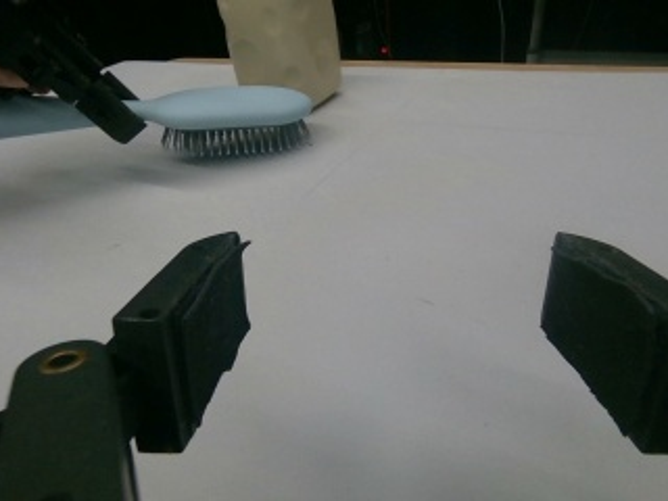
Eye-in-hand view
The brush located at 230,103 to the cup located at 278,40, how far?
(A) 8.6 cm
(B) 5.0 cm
A
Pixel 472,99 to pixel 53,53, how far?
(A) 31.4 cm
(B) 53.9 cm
A
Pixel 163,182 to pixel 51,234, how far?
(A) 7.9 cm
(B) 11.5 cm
A
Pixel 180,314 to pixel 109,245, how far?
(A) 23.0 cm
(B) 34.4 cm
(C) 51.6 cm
A
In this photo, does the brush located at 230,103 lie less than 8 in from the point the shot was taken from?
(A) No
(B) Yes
A
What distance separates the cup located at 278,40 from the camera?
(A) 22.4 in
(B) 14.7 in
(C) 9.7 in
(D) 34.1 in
B
